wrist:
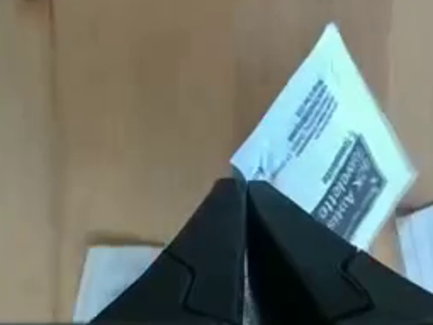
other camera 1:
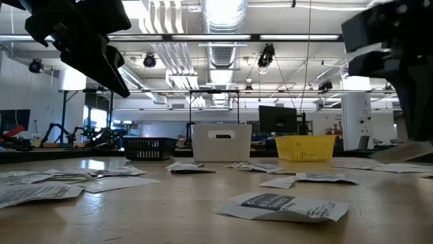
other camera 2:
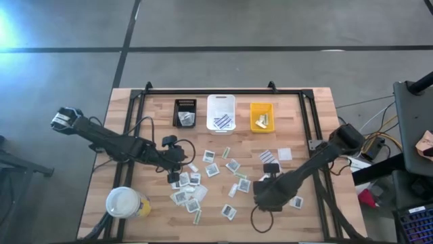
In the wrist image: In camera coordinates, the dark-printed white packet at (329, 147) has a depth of 0.153 meters.
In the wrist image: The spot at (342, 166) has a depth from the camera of 0.156 meters.
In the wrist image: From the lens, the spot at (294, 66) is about 0.144 meters away.
